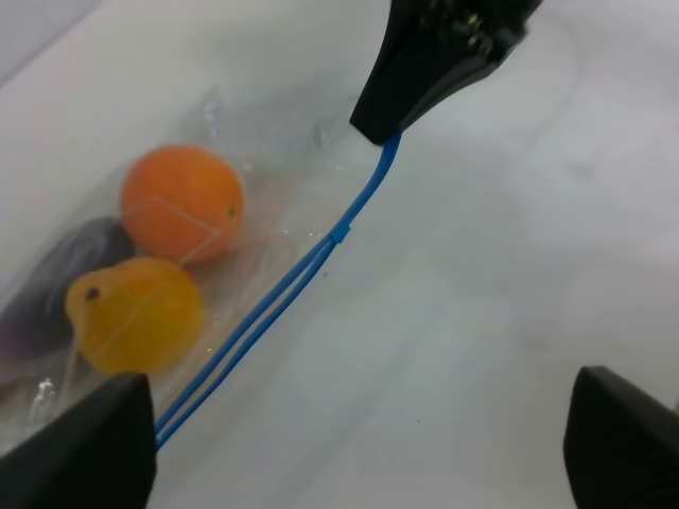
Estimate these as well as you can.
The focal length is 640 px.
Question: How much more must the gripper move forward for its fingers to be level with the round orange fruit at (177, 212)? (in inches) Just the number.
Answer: 12.4

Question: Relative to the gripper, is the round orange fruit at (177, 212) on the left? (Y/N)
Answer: Y

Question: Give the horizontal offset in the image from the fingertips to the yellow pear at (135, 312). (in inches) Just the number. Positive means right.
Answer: -5.2

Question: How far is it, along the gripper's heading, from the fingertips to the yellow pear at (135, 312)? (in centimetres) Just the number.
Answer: 25.1

